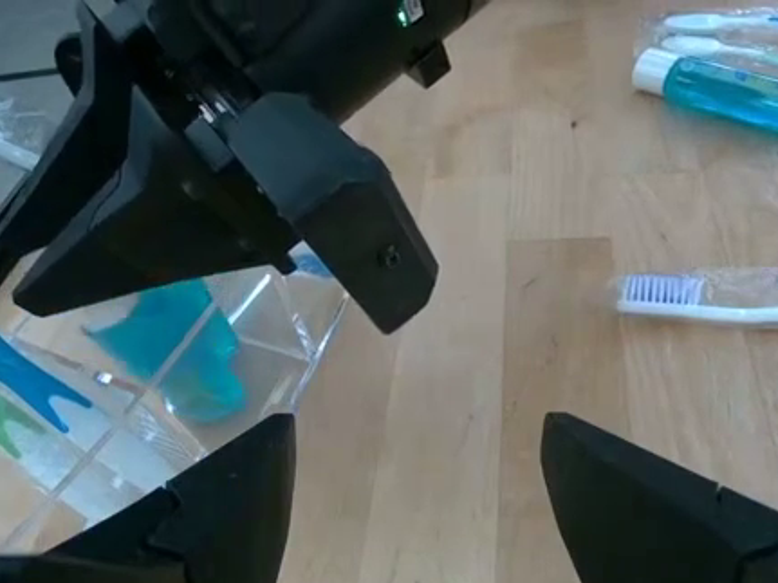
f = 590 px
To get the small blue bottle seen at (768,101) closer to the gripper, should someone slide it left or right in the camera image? left
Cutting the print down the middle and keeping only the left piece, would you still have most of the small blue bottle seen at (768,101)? no
